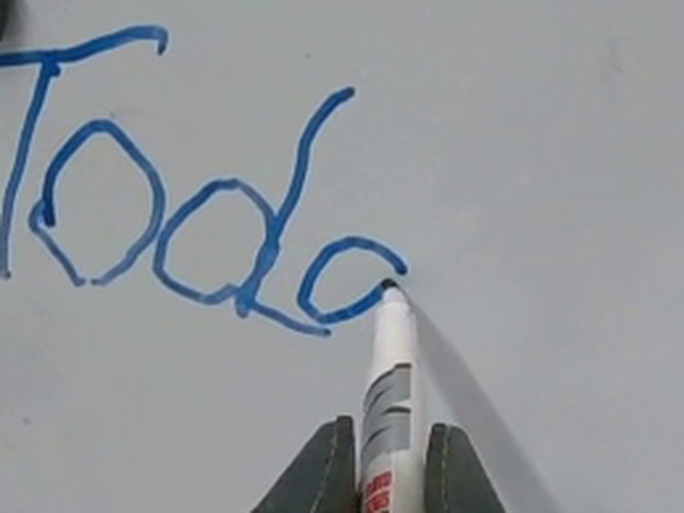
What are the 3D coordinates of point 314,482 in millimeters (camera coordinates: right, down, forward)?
(-3, 27, 122)

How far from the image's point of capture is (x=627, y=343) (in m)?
0.192

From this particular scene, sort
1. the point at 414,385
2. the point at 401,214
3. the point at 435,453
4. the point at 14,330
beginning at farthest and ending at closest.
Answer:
the point at 14,330
the point at 401,214
the point at 414,385
the point at 435,453

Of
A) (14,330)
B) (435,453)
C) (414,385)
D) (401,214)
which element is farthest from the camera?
(14,330)

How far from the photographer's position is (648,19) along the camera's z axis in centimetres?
16.7

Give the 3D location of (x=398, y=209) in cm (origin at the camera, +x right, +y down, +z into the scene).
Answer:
(1.1, -0.9, 19.6)

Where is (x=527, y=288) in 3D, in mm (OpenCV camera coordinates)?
(35, 6, 194)

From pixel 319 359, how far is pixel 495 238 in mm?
48

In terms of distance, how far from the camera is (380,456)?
0.145m

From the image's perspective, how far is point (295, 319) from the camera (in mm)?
213

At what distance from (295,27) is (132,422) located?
3.97 inches

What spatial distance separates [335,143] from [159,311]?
0.057m

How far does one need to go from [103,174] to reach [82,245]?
0.018m

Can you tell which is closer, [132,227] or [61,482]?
[132,227]

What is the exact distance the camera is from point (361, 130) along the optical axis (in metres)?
0.191

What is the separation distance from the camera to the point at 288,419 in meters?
0.224

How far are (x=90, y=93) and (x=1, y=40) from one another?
0.065ft

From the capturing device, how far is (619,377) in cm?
19.6

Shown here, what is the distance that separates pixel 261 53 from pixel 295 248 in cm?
3.8

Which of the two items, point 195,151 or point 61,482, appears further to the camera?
point 61,482

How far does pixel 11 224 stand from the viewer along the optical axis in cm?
22.4

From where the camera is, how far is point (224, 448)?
0.232 m
